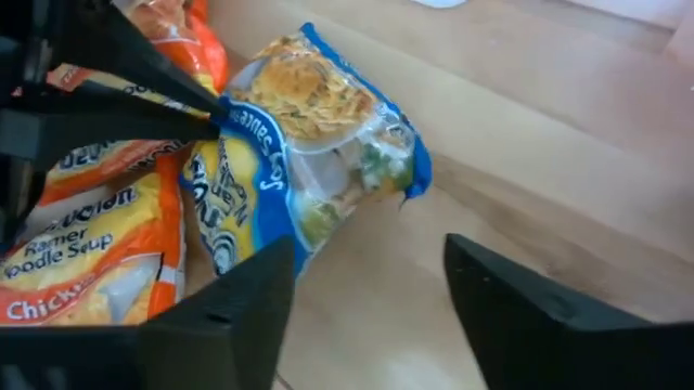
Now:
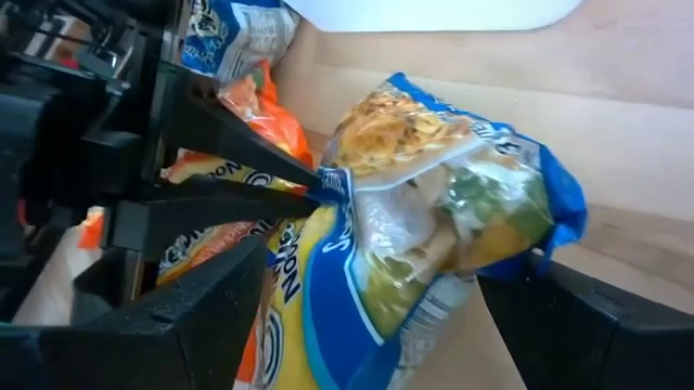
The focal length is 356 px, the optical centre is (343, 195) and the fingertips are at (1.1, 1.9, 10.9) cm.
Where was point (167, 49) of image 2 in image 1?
out of view
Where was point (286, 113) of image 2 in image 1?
[214, 38]
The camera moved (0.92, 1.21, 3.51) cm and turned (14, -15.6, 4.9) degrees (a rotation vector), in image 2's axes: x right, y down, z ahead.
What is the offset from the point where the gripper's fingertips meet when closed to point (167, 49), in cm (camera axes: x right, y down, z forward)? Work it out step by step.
Same point in image 1: out of view, so can't triangulate
Estimated depth: about 14.0 cm
Right of the camera = (x - centre x) * depth / focal length = (167 - 343) * 14.0 / 356 = -6.9 cm
Down from the camera = (y - centre y) * depth / focal length = (49 - 195) * 14.0 / 356 = -5.7 cm
Offset = (right, down, depth) - fingertips = (-6.9, -5.7, 14.0) - (1.1, 1.9, 10.9) = (-8.0, -7.6, 3.1) cm
Between the fingers? no
